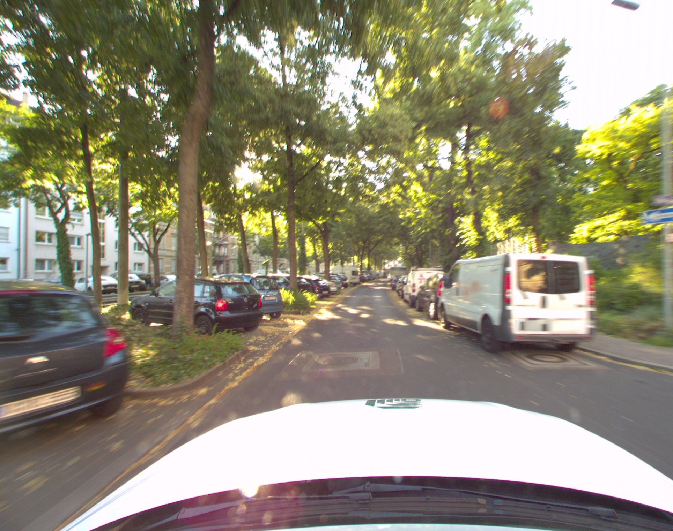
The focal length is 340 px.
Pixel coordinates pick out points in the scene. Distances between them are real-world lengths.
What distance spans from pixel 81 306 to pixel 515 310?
6.13 meters

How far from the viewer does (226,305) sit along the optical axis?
28.7 ft

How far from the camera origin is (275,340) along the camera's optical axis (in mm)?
8900

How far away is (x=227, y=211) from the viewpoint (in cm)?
1594

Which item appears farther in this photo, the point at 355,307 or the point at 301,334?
the point at 355,307

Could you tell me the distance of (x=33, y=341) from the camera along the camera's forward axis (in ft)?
11.4

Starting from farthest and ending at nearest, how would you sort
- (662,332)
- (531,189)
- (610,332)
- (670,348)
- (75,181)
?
(531,189)
(75,181)
(610,332)
(662,332)
(670,348)

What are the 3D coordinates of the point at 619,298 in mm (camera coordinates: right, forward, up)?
(7944, 8365, -907)

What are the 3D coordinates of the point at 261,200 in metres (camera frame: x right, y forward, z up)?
(-4.15, 20.62, 3.69)

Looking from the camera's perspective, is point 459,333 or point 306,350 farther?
point 459,333

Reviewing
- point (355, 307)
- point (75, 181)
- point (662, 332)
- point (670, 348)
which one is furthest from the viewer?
point (355, 307)

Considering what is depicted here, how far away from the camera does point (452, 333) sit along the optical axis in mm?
8703

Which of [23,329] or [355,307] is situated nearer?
[23,329]

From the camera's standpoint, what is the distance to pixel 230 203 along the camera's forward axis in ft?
55.2

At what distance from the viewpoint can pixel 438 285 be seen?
11.1m

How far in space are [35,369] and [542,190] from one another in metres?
14.6

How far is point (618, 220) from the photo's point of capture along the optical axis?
26251mm

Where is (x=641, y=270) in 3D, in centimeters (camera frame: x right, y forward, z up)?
(909, 878, -13)

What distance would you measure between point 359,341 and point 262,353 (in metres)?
2.18

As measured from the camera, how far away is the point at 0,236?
3612cm

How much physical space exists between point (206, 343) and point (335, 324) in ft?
17.7

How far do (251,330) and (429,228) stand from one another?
67.3 ft

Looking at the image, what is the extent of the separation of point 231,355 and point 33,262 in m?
42.5
